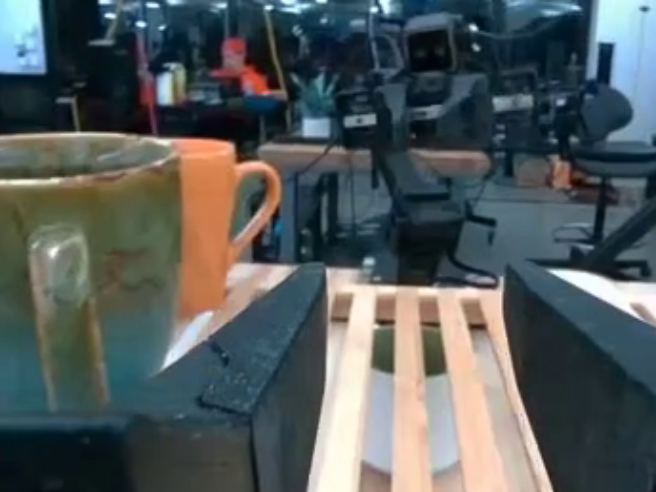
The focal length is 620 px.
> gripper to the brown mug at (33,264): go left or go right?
left
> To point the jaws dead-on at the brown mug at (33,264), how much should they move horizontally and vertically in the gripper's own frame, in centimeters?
10.2 centimeters to the left and 2.5 centimeters down
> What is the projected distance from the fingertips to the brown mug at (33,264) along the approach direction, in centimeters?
5.7 centimeters
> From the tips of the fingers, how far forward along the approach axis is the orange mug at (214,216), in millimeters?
245 millimeters
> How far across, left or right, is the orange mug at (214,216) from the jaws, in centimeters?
9.8 centimeters to the left
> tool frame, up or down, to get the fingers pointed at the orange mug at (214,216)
down
